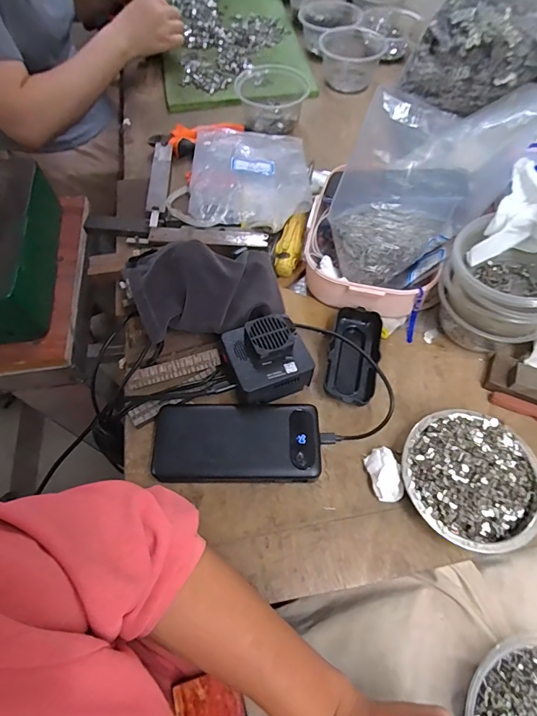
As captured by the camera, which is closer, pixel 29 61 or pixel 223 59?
pixel 29 61

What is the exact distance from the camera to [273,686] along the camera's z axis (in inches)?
10.22

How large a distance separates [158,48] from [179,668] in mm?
842

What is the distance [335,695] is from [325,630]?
0.291 feet

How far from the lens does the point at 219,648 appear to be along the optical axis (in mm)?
259

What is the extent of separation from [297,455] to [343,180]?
11.14 inches

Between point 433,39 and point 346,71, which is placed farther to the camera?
point 346,71

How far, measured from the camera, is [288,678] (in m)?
0.26

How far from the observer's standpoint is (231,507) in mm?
374

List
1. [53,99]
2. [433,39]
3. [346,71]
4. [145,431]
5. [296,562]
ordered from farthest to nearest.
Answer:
[346,71] → [53,99] → [433,39] → [145,431] → [296,562]

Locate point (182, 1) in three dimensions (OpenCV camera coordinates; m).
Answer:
(-0.178, -0.736, 0.837)

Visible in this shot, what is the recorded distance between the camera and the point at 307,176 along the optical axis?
57.3 centimetres

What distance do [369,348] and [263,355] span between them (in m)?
0.13

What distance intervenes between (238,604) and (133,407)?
0.21m

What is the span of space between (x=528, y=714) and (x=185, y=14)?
1.12 m

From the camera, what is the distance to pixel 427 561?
350 millimetres

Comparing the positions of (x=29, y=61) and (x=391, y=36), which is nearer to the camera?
(x=29, y=61)

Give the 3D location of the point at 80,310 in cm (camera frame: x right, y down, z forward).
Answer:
(-24.6, -6.2, 53.0)

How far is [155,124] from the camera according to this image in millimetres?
654

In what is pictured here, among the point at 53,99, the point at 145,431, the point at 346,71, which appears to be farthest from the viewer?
the point at 346,71

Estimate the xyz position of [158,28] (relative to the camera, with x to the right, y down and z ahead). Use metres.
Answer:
(-0.173, -0.519, 0.639)

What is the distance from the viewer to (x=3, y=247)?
465 millimetres

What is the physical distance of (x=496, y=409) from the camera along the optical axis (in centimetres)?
42.0
